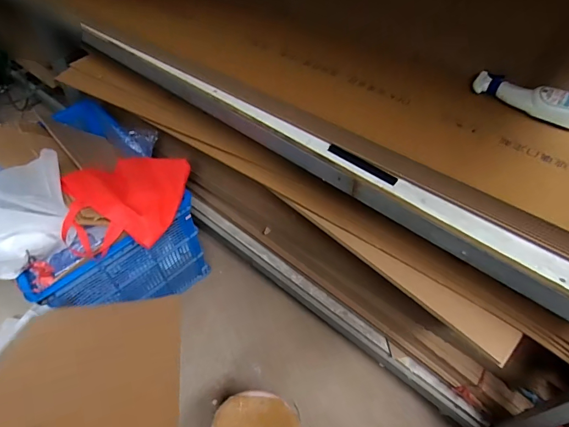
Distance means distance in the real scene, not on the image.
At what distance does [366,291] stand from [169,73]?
3.086 ft

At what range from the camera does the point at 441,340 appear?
3.755 feet

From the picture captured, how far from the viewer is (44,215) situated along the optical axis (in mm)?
1052

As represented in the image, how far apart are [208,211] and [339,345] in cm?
77.2

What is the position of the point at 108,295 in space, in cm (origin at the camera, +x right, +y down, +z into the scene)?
(-59.3, 27.5, 122.5)

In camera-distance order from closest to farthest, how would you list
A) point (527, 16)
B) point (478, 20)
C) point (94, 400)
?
point (94, 400)
point (527, 16)
point (478, 20)

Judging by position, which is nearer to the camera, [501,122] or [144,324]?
[144,324]

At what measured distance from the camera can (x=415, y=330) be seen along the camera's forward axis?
118.3 cm

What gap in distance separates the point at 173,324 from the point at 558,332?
822 millimetres

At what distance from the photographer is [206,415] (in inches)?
50.45

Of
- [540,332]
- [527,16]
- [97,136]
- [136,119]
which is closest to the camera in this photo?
[540,332]

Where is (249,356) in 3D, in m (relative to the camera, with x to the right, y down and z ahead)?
(-0.136, 0.541, 1.404)

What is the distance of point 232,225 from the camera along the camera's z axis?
1573 millimetres

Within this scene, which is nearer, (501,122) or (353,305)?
(501,122)

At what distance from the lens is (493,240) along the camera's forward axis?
74.7cm

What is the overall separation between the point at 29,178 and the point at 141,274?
1.550 ft

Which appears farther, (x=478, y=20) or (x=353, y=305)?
(x=353, y=305)

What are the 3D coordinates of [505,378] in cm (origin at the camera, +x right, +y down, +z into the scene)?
(62.1, 46.4, 107.2)

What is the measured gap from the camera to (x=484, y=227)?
764mm

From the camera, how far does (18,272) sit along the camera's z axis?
1.035m

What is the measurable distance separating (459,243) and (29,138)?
139.6 centimetres

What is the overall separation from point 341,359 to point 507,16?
46.56 inches

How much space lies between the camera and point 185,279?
59.21 inches
